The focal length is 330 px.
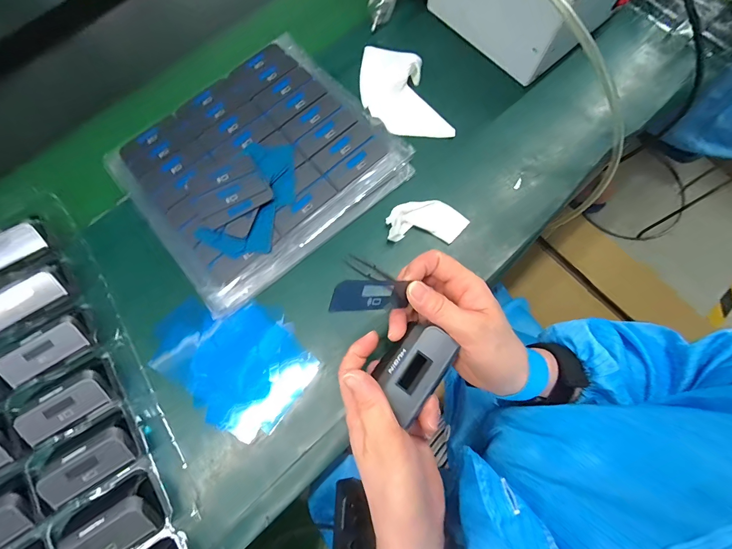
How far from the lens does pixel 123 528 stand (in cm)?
26.7

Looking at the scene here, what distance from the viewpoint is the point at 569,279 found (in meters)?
0.777

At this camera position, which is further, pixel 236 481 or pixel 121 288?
pixel 121 288

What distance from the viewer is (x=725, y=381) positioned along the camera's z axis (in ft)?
0.703

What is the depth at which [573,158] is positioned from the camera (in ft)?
1.196

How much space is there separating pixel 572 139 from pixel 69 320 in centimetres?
55.1

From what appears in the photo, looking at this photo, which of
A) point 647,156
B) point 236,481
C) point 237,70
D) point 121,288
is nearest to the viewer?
point 236,481

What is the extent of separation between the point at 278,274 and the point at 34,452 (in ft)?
0.856

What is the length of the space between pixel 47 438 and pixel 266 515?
20.8 cm

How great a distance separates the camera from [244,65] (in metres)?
0.392

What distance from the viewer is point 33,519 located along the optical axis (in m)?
0.275

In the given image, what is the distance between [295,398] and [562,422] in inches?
8.72

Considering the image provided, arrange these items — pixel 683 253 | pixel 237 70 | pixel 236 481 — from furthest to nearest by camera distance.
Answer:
pixel 683 253 → pixel 237 70 → pixel 236 481

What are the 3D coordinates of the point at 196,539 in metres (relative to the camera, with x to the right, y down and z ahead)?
(-0.146, 0.228, 0.283)

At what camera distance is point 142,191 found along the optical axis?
0.355 metres

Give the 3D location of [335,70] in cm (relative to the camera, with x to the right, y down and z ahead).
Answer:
(-4.0, -26.2, 42.2)

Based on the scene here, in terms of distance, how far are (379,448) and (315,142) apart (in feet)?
1.003

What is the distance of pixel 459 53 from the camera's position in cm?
42.6

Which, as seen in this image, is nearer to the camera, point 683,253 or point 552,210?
point 552,210

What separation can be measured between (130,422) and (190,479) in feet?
0.243

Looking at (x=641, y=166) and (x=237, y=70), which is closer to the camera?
(x=237, y=70)

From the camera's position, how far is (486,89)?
417mm

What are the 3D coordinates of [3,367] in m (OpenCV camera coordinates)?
(-0.332, 0.085, 0.301)
